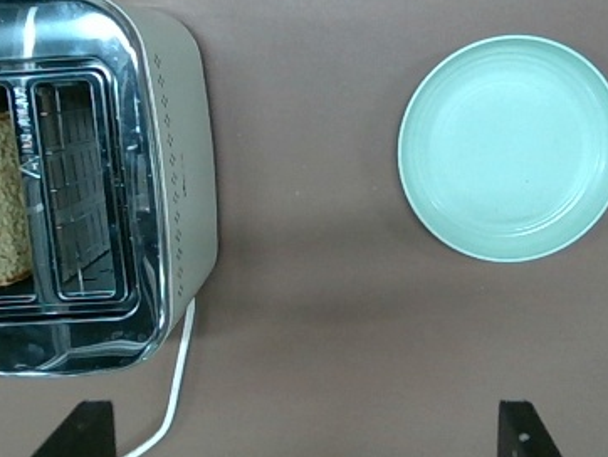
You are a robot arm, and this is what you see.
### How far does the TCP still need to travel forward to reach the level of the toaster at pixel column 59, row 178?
25.8cm

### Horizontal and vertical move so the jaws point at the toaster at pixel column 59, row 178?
Left by 17.7cm and up by 3.3cm

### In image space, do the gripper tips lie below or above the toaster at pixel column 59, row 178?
Below

